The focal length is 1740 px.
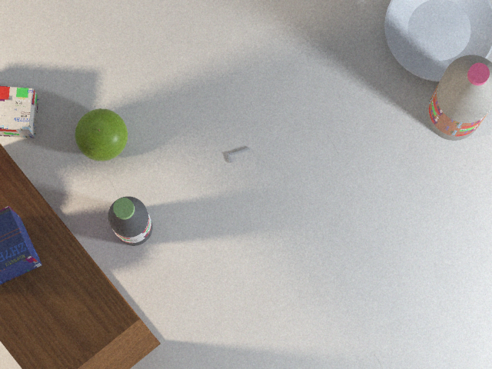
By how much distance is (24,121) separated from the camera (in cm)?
271.1

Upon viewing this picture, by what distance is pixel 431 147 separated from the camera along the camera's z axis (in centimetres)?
278.4

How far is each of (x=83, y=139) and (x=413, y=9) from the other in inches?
22.51

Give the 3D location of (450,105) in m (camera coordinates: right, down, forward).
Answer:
(0.301, -0.116, 2.563)

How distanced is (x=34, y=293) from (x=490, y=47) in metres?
0.950

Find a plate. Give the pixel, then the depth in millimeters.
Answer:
(437, 33), 2806 millimeters

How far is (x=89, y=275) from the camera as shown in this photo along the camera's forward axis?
7.207ft

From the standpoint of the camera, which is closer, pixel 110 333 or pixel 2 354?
pixel 110 333

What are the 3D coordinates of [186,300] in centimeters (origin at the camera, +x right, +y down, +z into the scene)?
(-9.4, 18.2, 274.8)

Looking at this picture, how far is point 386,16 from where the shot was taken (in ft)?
9.150

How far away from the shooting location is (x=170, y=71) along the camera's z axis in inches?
110.31

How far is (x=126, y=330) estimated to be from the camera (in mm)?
2201

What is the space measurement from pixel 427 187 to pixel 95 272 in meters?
0.756

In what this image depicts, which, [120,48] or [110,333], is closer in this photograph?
[110,333]

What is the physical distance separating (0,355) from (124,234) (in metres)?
0.303

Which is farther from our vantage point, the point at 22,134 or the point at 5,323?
the point at 22,134

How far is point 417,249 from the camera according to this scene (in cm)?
276.0

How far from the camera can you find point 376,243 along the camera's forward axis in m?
2.761
